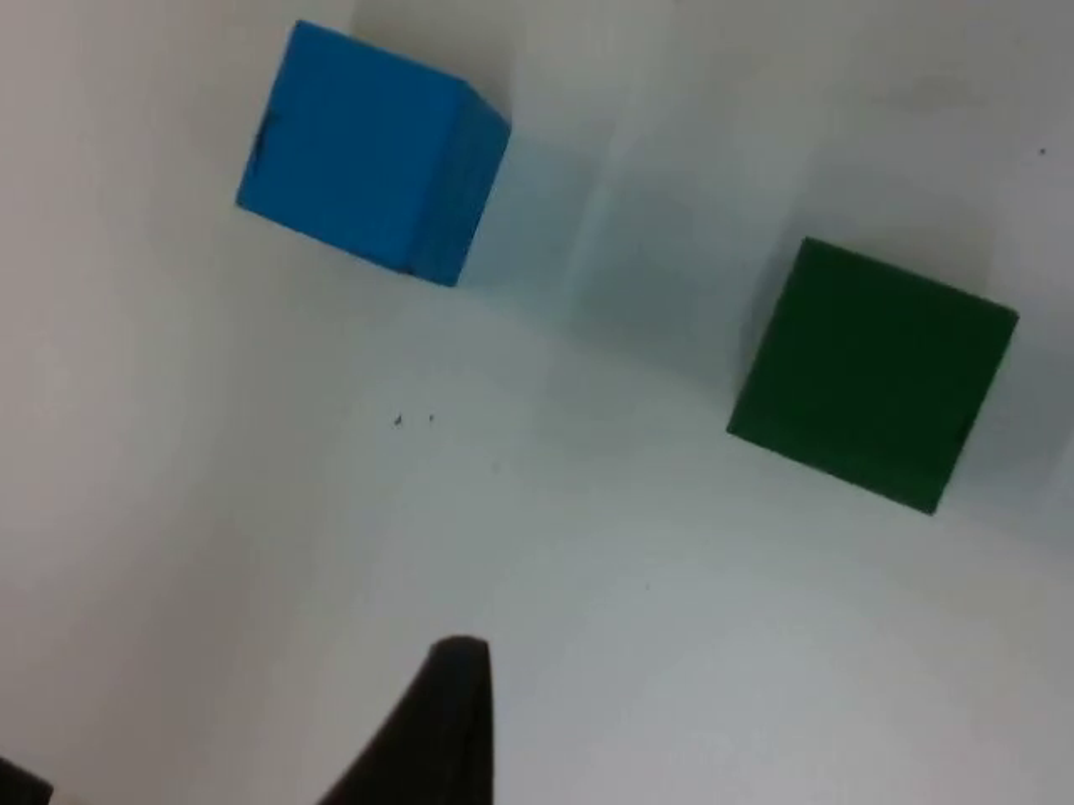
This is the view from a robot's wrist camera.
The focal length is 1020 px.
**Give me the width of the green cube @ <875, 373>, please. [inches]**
2 inches

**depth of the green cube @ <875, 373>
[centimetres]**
23 centimetres

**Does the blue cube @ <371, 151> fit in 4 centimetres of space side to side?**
no

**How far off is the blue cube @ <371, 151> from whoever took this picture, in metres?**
0.26 metres

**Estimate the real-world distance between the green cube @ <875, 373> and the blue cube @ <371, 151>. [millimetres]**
133 millimetres

